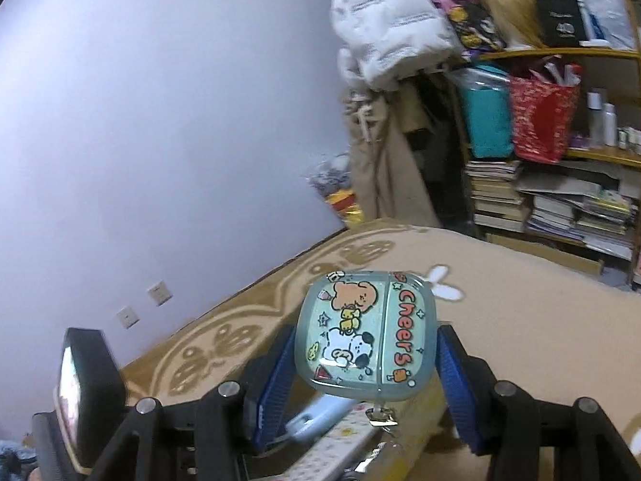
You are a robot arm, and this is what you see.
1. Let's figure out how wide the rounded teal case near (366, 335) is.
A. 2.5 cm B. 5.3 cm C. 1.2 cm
B.
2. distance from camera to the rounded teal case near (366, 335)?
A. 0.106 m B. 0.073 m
A.
